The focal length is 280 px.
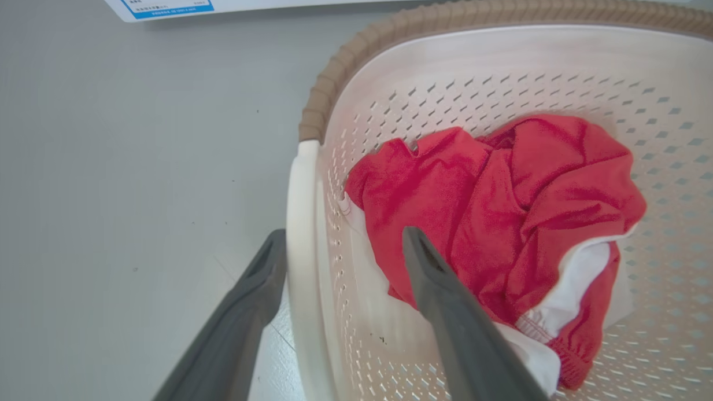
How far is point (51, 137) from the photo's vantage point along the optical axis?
24.2 cm

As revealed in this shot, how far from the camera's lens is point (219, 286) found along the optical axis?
0.245 metres

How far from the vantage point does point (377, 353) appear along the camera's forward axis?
21.2 centimetres

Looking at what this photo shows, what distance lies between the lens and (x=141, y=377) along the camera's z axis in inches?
9.12

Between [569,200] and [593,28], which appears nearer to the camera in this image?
[593,28]

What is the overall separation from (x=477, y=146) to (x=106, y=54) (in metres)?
0.347

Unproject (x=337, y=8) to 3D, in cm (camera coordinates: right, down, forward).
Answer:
(-1.9, -19.0, 27.3)

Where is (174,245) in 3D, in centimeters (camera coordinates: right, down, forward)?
(-16.0, 4.0, 24.5)

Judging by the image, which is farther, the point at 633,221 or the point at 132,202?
the point at 132,202

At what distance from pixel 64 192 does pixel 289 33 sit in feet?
0.834

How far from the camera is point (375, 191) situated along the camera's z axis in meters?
0.223

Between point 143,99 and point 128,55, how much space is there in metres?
0.048

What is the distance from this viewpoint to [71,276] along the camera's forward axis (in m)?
0.234

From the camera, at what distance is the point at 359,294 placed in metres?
0.226

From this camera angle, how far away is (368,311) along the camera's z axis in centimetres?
22.8

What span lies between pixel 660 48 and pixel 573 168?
0.268 ft

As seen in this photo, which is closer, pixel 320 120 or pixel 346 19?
pixel 320 120

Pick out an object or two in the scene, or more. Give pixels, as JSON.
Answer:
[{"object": "white loop handle", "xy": [299, 254]}]
